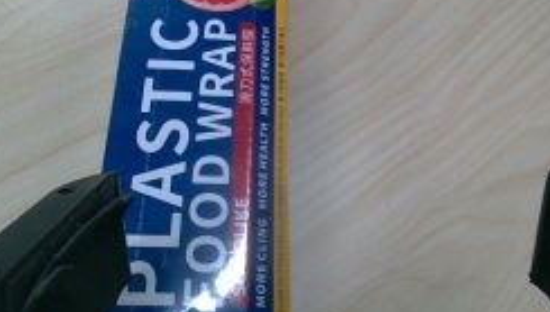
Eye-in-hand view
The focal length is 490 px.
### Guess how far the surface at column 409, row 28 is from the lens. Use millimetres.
about 236 millimetres

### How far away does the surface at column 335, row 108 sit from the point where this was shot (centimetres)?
about 21.0 centimetres

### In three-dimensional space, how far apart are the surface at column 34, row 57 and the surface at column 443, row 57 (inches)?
about 7.1 inches

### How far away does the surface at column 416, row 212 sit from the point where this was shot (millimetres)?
about 198 millimetres

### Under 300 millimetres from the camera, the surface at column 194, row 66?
yes

